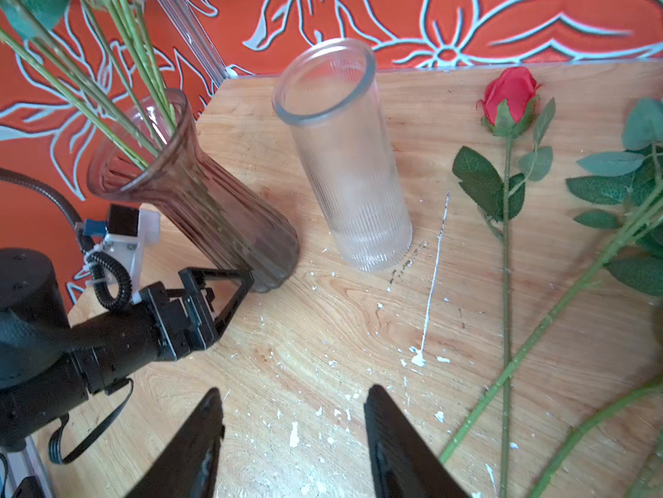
Range to the smoky ribbed vase seen at column 209, row 207?
[A] 24.8 cm
[B] 2.4 cm
[C] 11.4 cm
[D] 5.3 cm
Answer: A
How far do you reckon the smoky ribbed vase seen at column 209, row 207 is from the loose stems seen at column 505, row 301?
[A] 16.0 cm
[B] 28.3 cm
Answer: B
Which of the spot at column 174, row 52 and the red rose seen at column 510, row 94 is the camera farther from?
[A] the spot at column 174, row 52
[B] the red rose seen at column 510, row 94
Answer: A
